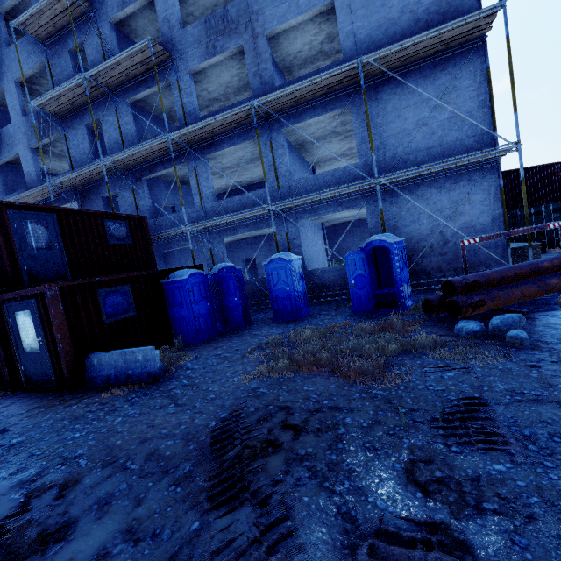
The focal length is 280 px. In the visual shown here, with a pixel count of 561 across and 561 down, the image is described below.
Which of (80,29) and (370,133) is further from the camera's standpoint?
(80,29)

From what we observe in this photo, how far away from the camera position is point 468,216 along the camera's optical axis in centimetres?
1037

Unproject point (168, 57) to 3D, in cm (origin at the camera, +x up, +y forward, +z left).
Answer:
(1039, 1307, 521)

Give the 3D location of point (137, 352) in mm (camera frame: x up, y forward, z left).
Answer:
(-1679, 6512, 3327)

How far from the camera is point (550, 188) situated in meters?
17.8

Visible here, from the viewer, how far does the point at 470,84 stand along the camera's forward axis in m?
9.84

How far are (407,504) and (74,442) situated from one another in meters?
4.77

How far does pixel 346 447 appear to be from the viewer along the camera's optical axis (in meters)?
3.22

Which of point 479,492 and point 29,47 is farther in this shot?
point 29,47

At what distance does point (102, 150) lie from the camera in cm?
1802

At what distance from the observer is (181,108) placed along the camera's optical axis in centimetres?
1361

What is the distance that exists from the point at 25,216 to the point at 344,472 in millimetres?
10592

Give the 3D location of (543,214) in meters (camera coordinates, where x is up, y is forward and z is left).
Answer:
(3.53, 14.97, -14.01)

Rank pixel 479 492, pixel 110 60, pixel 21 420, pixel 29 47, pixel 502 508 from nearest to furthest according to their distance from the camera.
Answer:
1. pixel 502 508
2. pixel 479 492
3. pixel 21 420
4. pixel 110 60
5. pixel 29 47

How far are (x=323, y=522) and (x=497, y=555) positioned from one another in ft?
4.08

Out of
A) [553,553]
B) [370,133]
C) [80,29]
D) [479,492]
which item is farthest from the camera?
[80,29]

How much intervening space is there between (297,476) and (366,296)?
260 inches

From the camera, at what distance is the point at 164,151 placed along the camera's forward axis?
13531mm

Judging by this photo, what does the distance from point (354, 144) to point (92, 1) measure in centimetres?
1564

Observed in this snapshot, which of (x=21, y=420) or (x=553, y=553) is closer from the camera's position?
(x=553, y=553)

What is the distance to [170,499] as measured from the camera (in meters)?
3.03

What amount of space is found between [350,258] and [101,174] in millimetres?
14243

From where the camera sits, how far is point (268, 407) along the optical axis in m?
4.39
